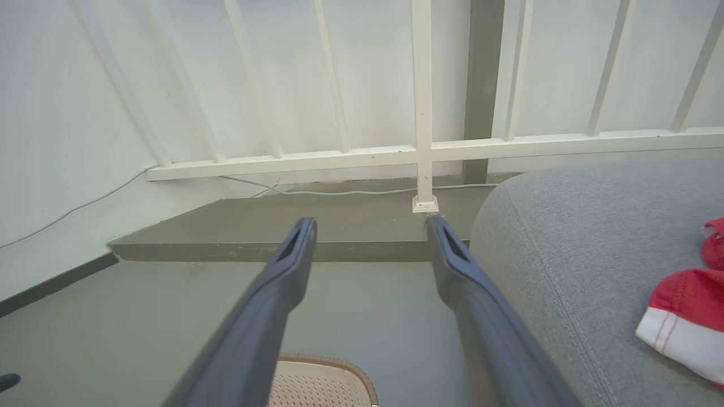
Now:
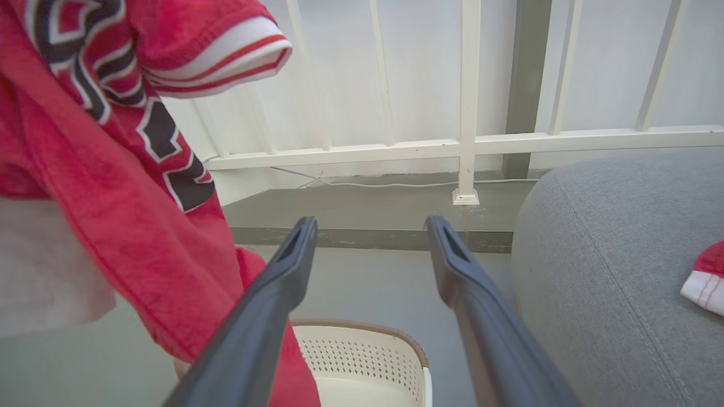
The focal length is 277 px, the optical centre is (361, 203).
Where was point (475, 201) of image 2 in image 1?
[434, 208]
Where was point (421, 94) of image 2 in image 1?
[378, 98]
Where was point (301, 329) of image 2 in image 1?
hidden
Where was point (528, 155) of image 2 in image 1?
[485, 161]
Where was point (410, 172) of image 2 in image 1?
[371, 178]
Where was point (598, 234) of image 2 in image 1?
[548, 257]
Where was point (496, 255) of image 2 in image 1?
hidden
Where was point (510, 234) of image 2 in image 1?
[468, 242]
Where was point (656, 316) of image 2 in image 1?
[611, 361]
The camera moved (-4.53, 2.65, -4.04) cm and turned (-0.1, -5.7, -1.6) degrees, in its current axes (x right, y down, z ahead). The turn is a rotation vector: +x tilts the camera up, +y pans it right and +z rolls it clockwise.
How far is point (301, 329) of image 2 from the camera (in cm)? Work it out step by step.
Match in image 1: hidden, so can't triangulate
Estimated depth ≈ 48.0 cm
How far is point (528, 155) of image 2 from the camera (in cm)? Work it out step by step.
Match in image 1: (485, 161)
Lens distortion: small
Corrected for the turn = (485, 161) rotated by (0.1, 5.7, 1.6) degrees = (521, 162)
Parallax in x = 521 − 528 = -7 px, too small to triangulate
Estimated depth ≈ 84.9 cm
